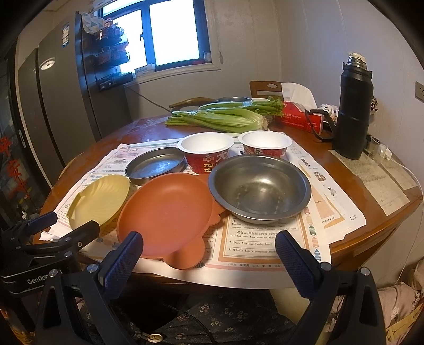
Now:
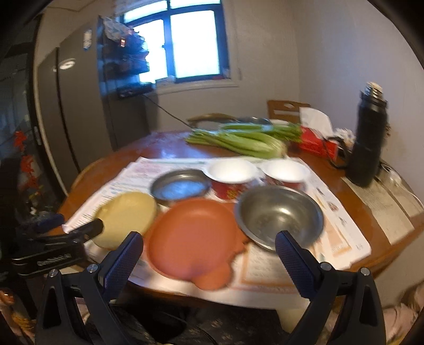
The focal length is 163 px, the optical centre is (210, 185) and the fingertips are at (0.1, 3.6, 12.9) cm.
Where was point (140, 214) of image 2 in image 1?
[115, 196]
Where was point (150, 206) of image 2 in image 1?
[125, 188]
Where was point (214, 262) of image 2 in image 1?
[187, 237]
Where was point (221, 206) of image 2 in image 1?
[195, 179]
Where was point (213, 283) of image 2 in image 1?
[187, 262]
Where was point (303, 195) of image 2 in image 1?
[285, 163]
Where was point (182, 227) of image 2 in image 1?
[156, 204]
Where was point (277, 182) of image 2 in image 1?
[256, 151]
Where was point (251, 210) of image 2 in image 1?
[228, 181]
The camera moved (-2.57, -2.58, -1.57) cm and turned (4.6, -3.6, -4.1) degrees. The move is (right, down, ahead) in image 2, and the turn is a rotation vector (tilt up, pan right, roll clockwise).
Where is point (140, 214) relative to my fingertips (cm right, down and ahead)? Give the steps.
In image 1: (115, 196)
Lens distortion: too large to triangulate
Depth by eye ≈ 29.6 cm
Right of the camera ≈ -13.8 cm
Down from the camera ≈ 5.6 cm
Offset = (right, down, depth) − fingertips = (-13.8, 5.6, 29.6) − (0.1, 3.6, 12.9) = (-13.9, 2.0, 16.7) cm
Between the fingers? no
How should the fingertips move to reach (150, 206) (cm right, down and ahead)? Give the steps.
In image 1: (125, 188)
Lens distortion: too large to triangulate
Depth by eye ≈ 29.6 cm
Right of the camera ≈ -11.6 cm
Down from the camera ≈ 4.1 cm
Offset = (right, down, depth) − fingertips = (-11.6, 4.1, 29.6) − (0.1, 3.6, 12.9) = (-11.7, 0.5, 16.7) cm
Between the fingers? no
